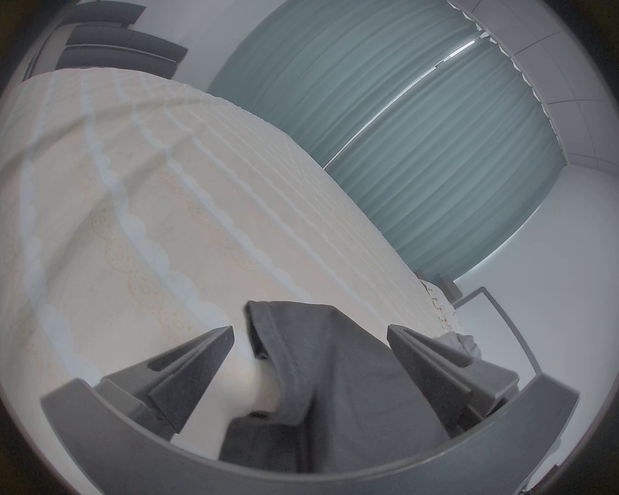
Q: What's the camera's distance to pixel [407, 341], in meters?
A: 0.070
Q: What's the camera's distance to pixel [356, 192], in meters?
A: 1.342
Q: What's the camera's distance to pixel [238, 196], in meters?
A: 0.187
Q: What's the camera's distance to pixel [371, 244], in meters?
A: 0.576
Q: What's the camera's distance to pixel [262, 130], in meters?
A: 0.568
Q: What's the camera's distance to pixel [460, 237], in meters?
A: 1.216
